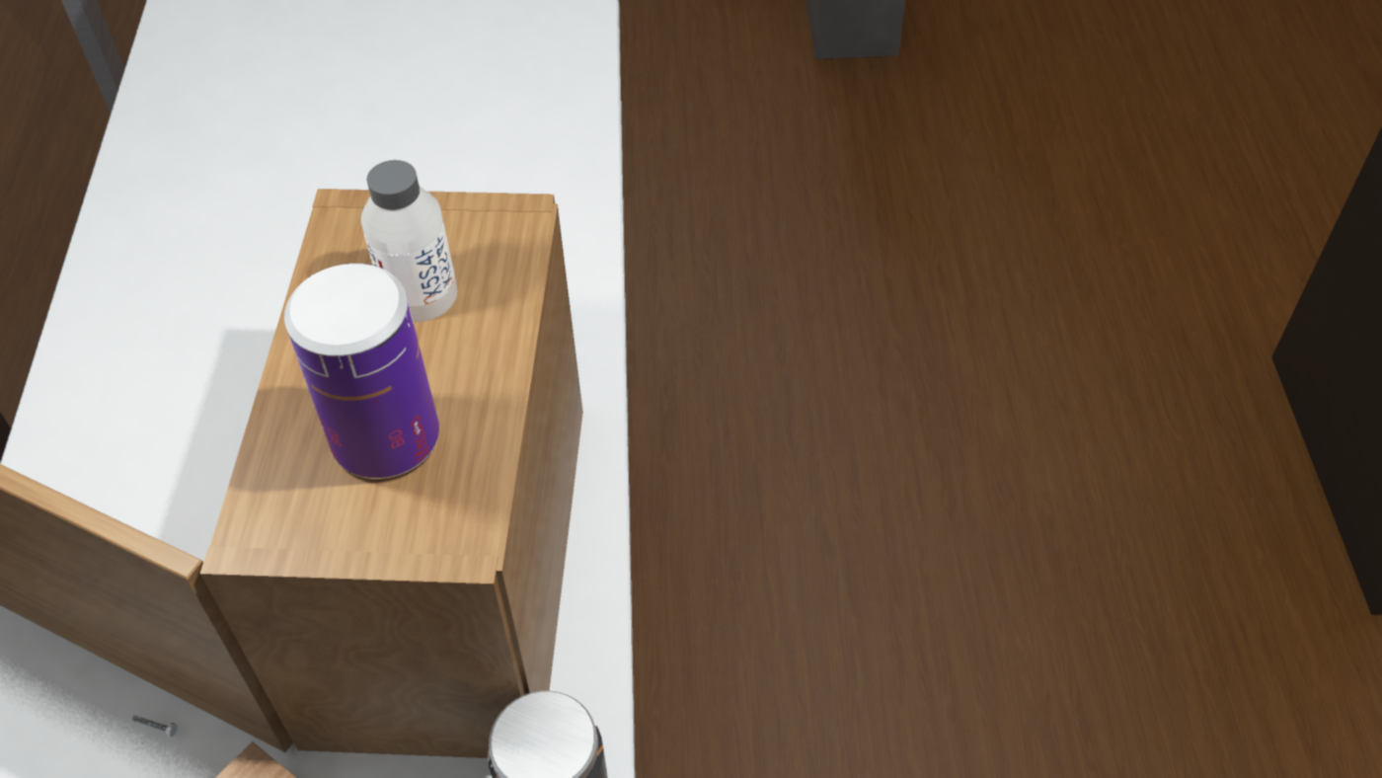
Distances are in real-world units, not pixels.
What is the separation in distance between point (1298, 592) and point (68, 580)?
176.2 centimetres

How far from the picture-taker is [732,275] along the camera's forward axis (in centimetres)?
251.0

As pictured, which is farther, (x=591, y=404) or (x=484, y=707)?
(x=591, y=404)

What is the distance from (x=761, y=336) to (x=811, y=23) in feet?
2.712

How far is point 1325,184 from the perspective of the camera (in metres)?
2.631

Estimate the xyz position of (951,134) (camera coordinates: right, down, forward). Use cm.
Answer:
(50.0, -48.8, 273.0)

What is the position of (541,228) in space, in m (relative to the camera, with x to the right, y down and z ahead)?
(-0.102, -0.110, 0.971)

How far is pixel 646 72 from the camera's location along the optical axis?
2.859m

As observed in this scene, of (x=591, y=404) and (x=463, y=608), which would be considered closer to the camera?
(x=463, y=608)

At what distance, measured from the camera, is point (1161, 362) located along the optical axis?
2373 mm

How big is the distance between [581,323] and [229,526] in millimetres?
464

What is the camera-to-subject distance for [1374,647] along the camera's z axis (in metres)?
2.041

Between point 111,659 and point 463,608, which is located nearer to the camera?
point 463,608

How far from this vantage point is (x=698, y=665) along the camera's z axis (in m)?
2.038

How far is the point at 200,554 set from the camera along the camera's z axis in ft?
3.581

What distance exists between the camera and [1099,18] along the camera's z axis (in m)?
2.945

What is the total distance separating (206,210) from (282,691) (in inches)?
22.67
